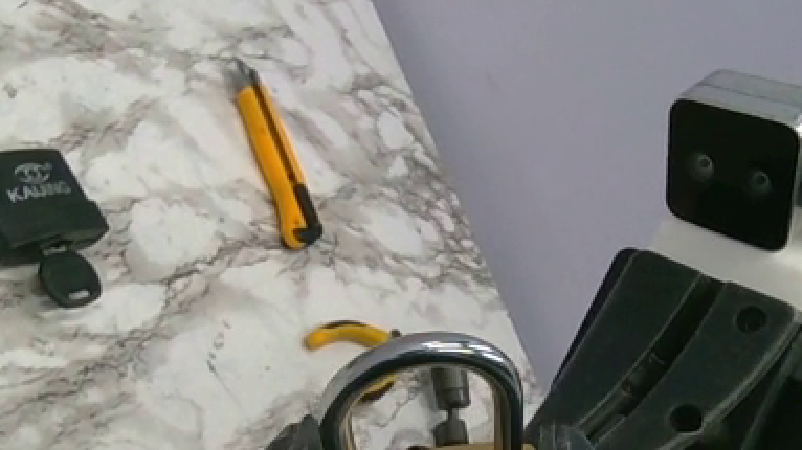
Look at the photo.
**Question:** If this photo were printed on clear film and viewed from the front, would the black-headed key at x=68, y=277 be on the right or left of the yellow utility knife at x=277, y=155?
**Answer:** left

**Question:** Suppose the black-headed key at x=68, y=277 were placed in the yellow utility knife at x=277, y=155's spot. Would it appear larger in the camera image than it does now?
**Answer:** no

**Question:** Moving the center of a region of interest from the black-headed key at x=68, y=277 over to the yellow utility knife at x=277, y=155, is the horizontal move to the right or left?
**Answer:** right

**Question:** Swinging the camera to the right, is the black padlock at x=26, y=199 lost from view earlier or later than the middle of the current shot?
**Answer:** earlier

**Question:** For a narrow frame that holds only half the photo, right or left, which half should go in so the black padlock at x=26, y=199 is excluded?
**Answer:** right

**Question:** With +z pointing forward from the camera, does the black-headed key at x=68, y=277 have the greater z coordinate compared with the yellow utility knife at x=277, y=155?
**Answer:** no

